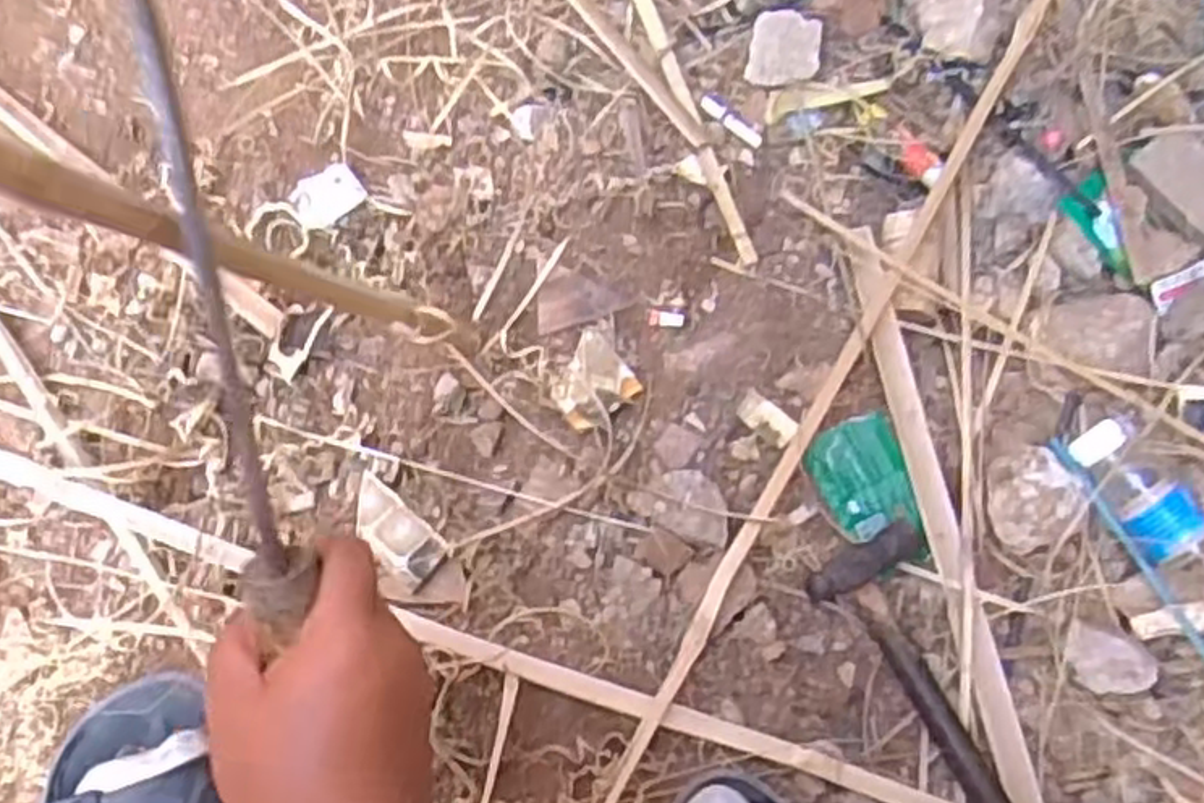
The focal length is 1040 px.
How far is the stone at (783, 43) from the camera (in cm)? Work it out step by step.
Opposite edges: (748, 48), (822, 48)
Actual size ≈ 5.2 cm
Size in the image = 822 - 748 = 74 px
Depth = focal length · actual size / size in the image = 1040 · 5.2 / 74 = 73.1 cm
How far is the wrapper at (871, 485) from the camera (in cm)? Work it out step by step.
Opposite edges: (839, 422), (878, 535)
Actual size ≈ 7.6 cm
Size in the image = √((878 - 839)² + (535 - 422)²) = 120 px
Depth = focal length · actual size / size in the image = 1040 · 7.6 / 120 = 65.9 cm
